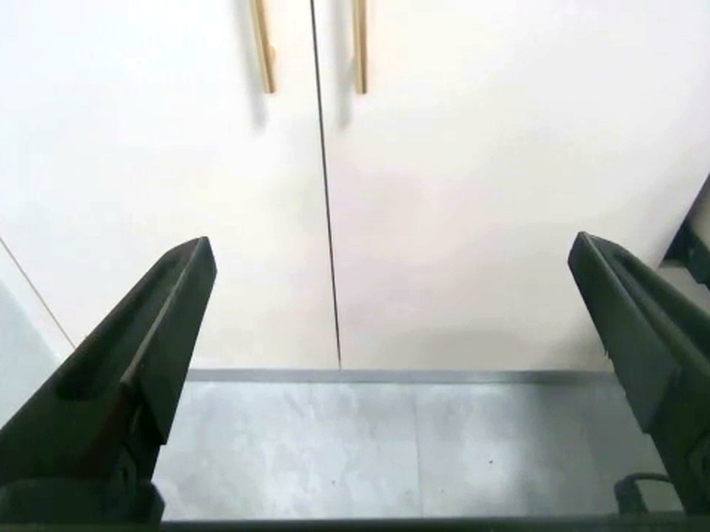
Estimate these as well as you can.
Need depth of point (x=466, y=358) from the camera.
71.0 centimeters
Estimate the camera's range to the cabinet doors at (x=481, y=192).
49.6 centimeters
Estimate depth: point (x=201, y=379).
85.7 centimeters
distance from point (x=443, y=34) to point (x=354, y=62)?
7.5 centimeters
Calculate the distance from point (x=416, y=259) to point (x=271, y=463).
42.0 centimeters
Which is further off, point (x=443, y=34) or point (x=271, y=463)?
point (x=271, y=463)
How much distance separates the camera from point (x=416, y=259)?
56.6 centimeters
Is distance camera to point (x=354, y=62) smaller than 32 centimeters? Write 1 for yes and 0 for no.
0
